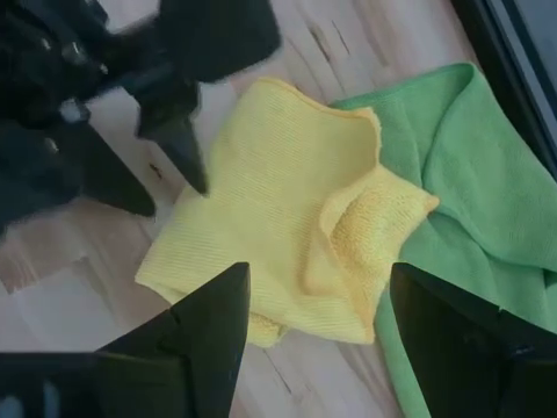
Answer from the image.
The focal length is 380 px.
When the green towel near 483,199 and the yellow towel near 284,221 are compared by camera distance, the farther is the green towel.
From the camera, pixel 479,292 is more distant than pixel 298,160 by 0.056 m.
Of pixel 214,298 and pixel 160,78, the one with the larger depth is pixel 160,78.
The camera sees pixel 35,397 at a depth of 0.037 m.
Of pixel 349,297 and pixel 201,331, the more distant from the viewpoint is pixel 349,297.
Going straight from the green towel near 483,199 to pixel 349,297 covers 0.168 m.
